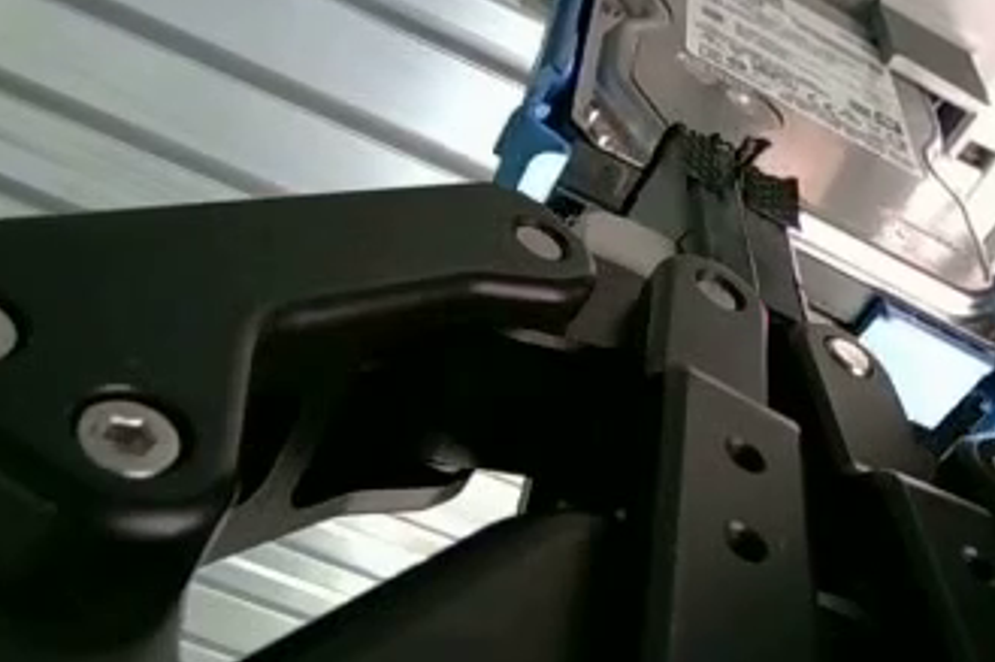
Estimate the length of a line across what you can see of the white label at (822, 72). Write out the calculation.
Real span ≈ 6.0 cm
Opposite edges: (690, 0), (902, 116)
Span in the image = √((902 - 690)² + (116 - 0)²) = 242 px
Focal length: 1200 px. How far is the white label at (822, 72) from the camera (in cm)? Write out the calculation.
Depth = focal length × real span / span in the image = 1200 × 6.0 / 242 = 29.8 cm
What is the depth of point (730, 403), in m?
0.101
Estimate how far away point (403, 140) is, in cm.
38.6
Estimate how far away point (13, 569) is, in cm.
6.8
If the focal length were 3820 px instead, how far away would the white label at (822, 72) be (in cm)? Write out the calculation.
Depth = focal length × real span / span in the image = 3820 × 6.0 / 242 = 94.7 cm
